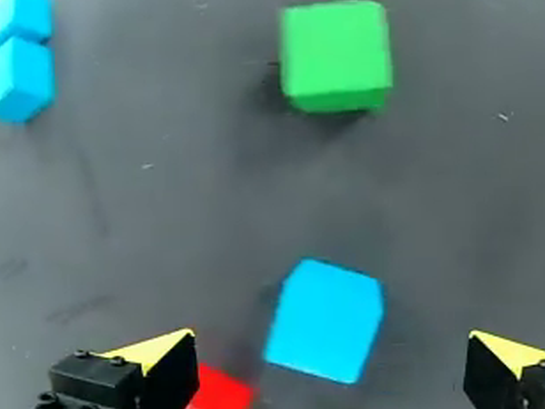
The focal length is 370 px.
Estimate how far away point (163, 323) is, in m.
0.143
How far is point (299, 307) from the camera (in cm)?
10.8
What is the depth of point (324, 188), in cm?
13.5
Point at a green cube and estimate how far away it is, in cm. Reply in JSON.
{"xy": [335, 43], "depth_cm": 10.2}
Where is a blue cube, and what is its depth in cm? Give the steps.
Position in the image: (331, 307)
Edge pixels: (278, 307), (375, 335)
Apparent size = √((375 - 278)² + (335 - 307)²) = 101 px
True size ≈ 3.0 cm
Distance from the camera = focal length · true size / apparent size = 370 · 3.0 / 101 = 11.0 cm
